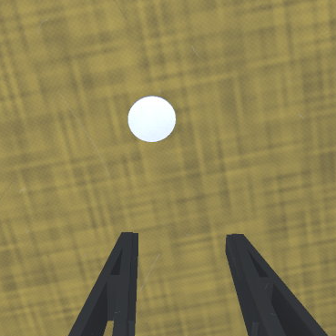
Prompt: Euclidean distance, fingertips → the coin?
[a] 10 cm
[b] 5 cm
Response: [a] 10 cm

